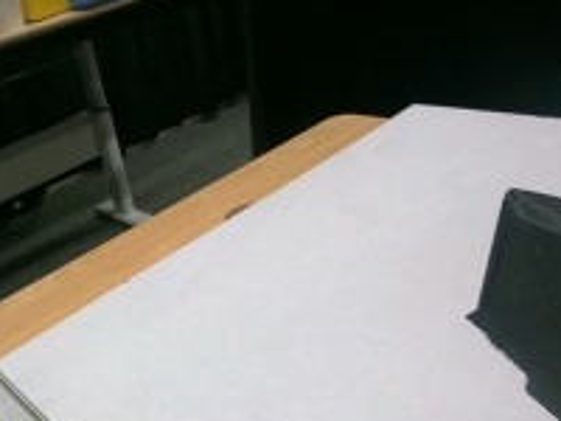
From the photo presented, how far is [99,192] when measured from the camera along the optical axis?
2.137 m

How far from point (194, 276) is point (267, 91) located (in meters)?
1.158

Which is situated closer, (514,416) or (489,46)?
(514,416)

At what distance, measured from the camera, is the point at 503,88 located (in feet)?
3.628

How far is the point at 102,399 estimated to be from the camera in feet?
1.085

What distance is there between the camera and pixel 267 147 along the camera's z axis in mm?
1599

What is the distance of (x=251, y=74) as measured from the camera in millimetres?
1545

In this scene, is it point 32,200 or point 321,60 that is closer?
point 321,60

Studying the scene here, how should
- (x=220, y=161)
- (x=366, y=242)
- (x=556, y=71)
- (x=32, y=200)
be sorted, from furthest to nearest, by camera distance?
1. (x=220, y=161)
2. (x=32, y=200)
3. (x=556, y=71)
4. (x=366, y=242)

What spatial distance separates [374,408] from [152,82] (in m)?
2.314

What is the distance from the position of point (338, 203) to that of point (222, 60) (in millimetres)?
2328

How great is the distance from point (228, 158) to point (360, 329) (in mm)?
1942

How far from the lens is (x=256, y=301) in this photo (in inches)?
15.92

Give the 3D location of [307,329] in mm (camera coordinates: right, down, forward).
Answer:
(15, 72, 375)

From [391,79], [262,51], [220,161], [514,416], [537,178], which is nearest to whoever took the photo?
[514,416]

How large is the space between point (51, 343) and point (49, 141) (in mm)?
1485

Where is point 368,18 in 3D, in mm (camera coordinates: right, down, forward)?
(169, -386, 1298)

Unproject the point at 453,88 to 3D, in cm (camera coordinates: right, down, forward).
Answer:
(30.3, -21.9, 118.9)

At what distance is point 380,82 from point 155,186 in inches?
40.68

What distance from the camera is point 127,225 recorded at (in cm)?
188.7

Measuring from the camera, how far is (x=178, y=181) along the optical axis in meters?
2.151

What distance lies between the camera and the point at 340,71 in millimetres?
1416
